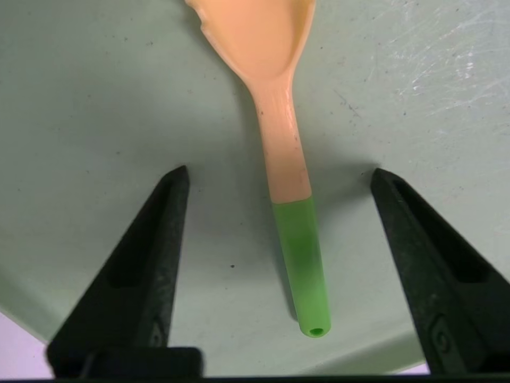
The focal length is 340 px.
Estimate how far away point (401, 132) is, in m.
0.118
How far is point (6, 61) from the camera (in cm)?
10.6
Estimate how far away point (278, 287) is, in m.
0.152
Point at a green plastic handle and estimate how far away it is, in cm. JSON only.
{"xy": [294, 213], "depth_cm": 11.7}
